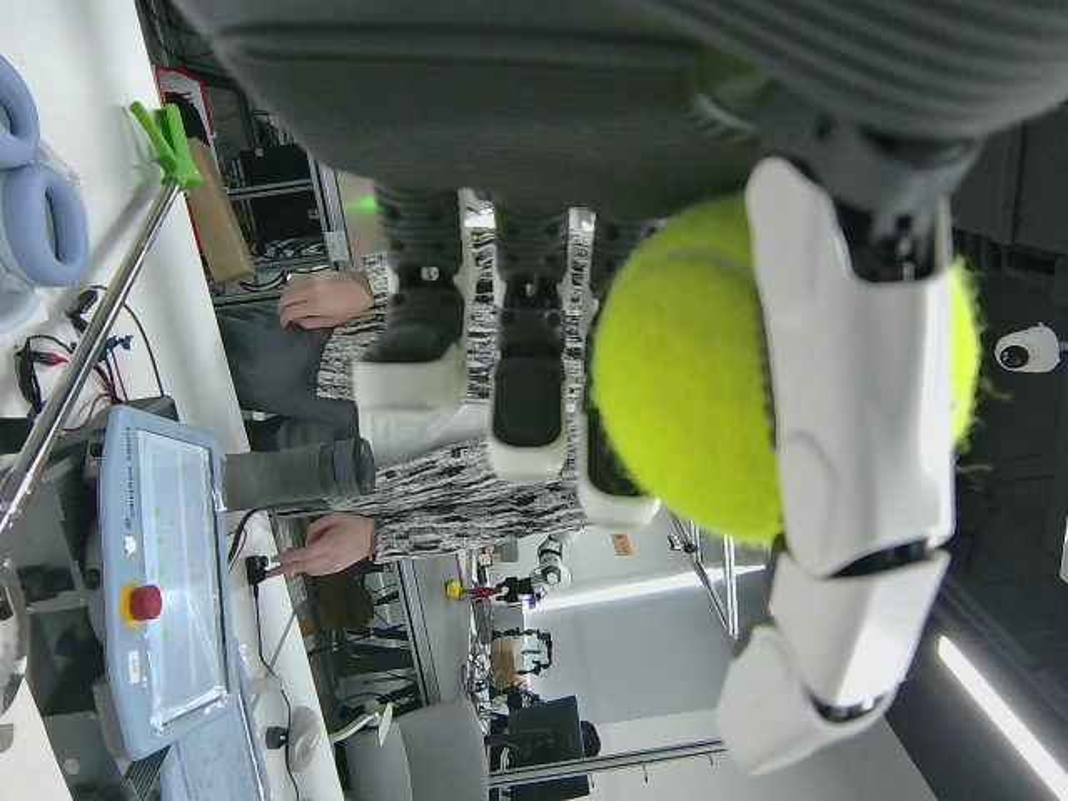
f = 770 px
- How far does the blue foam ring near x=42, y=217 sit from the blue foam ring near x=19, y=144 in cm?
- 5.7 cm
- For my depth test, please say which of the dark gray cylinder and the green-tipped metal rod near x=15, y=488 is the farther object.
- the dark gray cylinder
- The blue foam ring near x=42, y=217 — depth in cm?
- 62.3 cm
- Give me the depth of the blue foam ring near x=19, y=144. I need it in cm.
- 60.6 cm
